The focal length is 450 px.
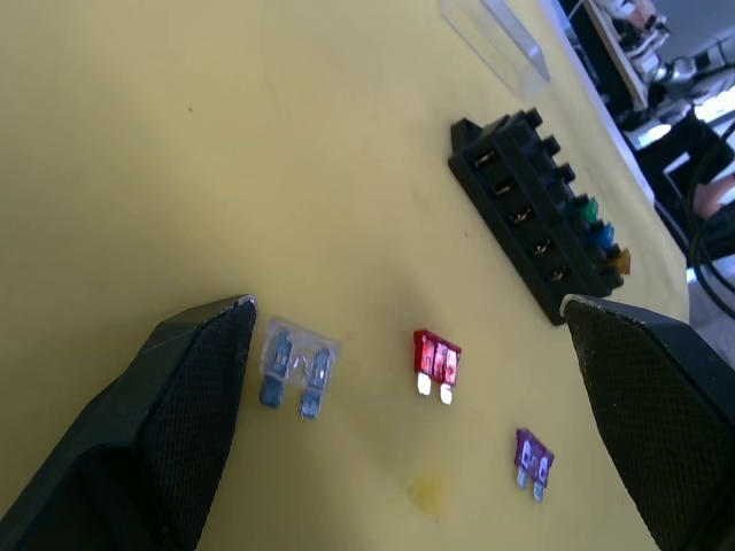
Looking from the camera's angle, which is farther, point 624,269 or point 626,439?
point 624,269

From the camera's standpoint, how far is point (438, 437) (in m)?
0.128

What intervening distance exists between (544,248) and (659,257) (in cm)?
30.6

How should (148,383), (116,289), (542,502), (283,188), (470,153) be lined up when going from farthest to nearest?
(470,153) → (542,502) → (283,188) → (116,289) → (148,383)

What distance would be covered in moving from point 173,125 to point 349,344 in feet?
0.219

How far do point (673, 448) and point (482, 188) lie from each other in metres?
0.145

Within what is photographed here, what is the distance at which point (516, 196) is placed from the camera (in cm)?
19.4

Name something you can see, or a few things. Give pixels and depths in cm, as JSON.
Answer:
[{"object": "grey fuse", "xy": [295, 367], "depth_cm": 10.2}]

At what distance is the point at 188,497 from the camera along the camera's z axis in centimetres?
6.6

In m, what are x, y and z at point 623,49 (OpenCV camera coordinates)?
(0.715, -0.633, 1.244)

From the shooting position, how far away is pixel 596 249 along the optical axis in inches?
7.62

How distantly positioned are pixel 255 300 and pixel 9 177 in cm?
4.9

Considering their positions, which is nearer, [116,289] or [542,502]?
[116,289]

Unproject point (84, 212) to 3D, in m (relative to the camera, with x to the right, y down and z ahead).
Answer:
(-0.053, -0.012, 0.083)

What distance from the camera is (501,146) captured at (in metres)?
0.189

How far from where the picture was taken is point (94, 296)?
0.259 ft

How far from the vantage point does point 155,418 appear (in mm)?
58

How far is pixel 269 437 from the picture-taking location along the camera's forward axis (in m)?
0.092
